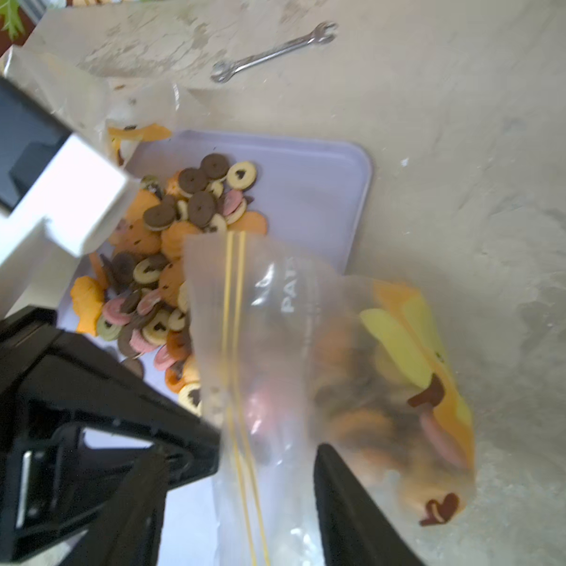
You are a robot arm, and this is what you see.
- Sideways and up-down adjustment to point the claw at the wrench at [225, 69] (inches)?
- Left 1 in, up 5 in
- Ignoring left-right and up-down, how far ahead of the fingers along the approach axis is the wrench (inches)?
- About 16 in
